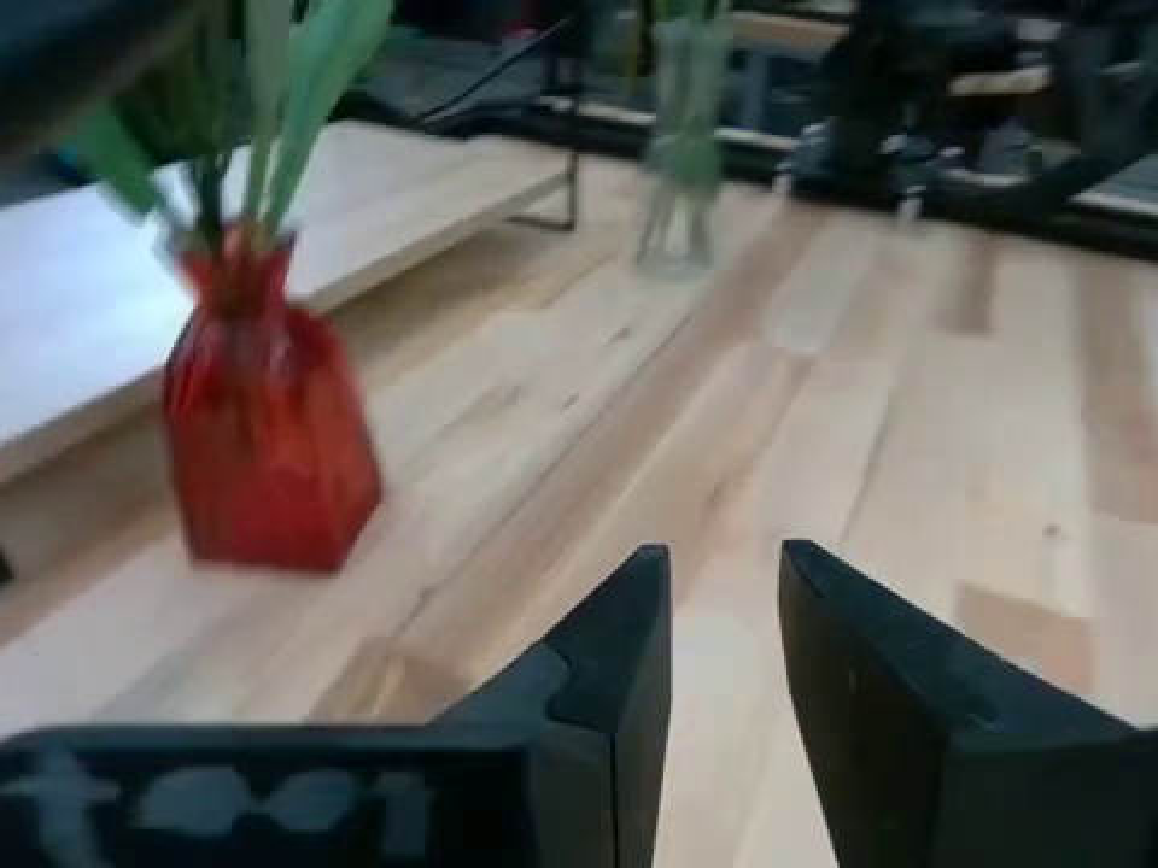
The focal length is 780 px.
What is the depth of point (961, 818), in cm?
5.6
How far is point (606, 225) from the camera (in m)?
0.57
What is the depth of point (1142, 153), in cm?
37.2
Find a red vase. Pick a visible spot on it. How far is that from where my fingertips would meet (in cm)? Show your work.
Where the fingertips would meet: pixel (733, 577), depth ≈ 11.0 cm
Red vase: pixel (278, 481), depth ≈ 24.9 cm
Ahead = object depth - fingertip depth = 24.9 - 11.0 = 13.9 cm
Right of the fingertips ≈ -13.2 cm
Down from the fingertips ≈ -0.6 cm
Total distance = sqrt(ahead^2 + right^2 + down^2) = sqrt(13.9^2 + (-13.2)^2 + (-0.6)^2) = 19.2 cm
